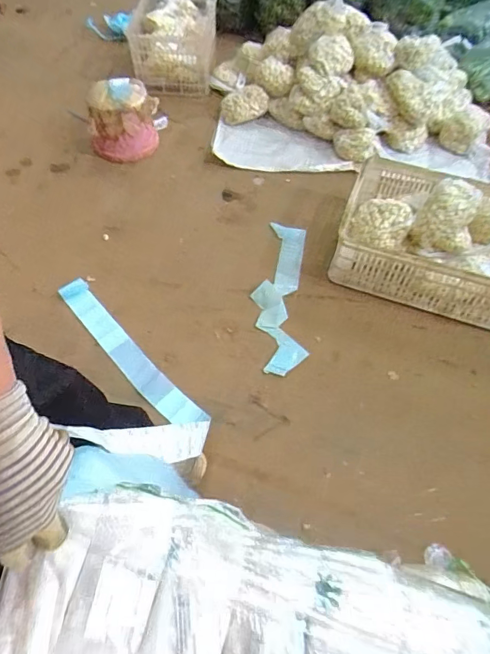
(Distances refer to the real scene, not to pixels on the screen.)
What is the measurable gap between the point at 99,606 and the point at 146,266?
100.2 centimetres

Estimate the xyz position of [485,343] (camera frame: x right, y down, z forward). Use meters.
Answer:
(0.630, 0.043, 1.075)

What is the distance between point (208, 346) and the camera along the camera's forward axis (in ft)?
3.537

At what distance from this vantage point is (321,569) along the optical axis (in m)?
0.375

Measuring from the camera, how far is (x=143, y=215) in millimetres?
1373

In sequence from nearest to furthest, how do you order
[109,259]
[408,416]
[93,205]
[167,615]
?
[167,615] < [408,416] < [109,259] < [93,205]

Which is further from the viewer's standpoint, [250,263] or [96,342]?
[250,263]

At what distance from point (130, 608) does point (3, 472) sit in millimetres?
167

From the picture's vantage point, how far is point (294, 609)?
349 millimetres

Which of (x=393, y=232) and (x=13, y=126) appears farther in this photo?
(x=13, y=126)

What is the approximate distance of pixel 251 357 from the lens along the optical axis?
1.057m

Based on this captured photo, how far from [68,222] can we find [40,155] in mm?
356

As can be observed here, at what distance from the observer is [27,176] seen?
1.449 meters

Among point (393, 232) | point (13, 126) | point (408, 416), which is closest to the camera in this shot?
point (408, 416)

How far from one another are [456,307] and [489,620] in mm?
899

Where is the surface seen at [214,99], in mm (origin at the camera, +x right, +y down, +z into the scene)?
(-127, -935, 1684)

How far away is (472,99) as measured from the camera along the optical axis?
163.2 cm

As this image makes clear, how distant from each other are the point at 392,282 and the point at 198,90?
1219mm

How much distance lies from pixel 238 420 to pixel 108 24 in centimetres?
213.4

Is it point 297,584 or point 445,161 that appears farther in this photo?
point 445,161

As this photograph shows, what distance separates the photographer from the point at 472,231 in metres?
1.200

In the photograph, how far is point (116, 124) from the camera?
4.554 ft

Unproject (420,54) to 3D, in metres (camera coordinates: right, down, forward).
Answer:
(0.634, -0.982, 1.478)
